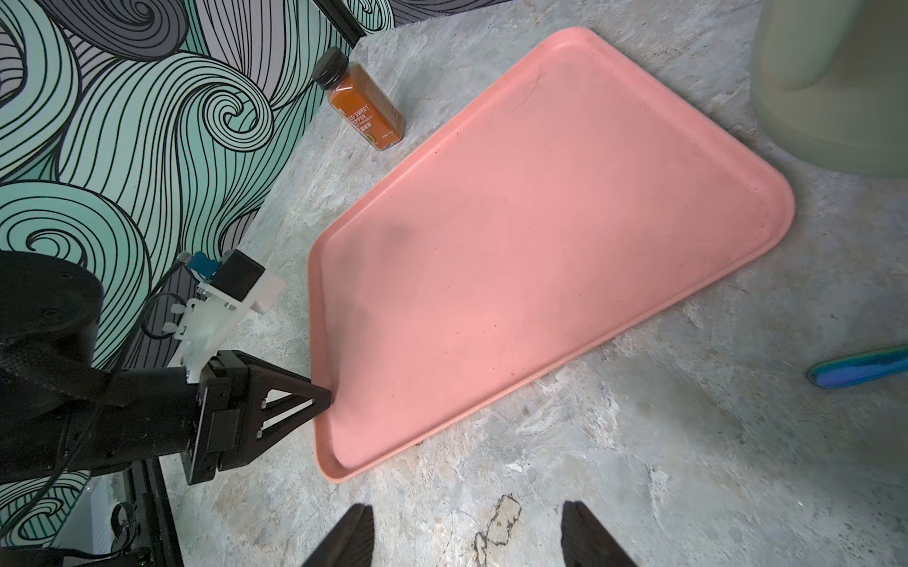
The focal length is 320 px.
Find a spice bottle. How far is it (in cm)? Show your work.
Pixel: (367, 106)
Edges: (341, 114), (376, 85)
Size in the image = √((376 − 341)² + (114 − 85)²) = 45 px
Real size ≈ 5.3 cm
Depth = focal length × real size / size in the image = 320 × 5.3 / 45 = 37.7 cm
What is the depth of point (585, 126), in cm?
25.8
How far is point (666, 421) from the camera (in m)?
0.176
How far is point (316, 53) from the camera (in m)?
0.610
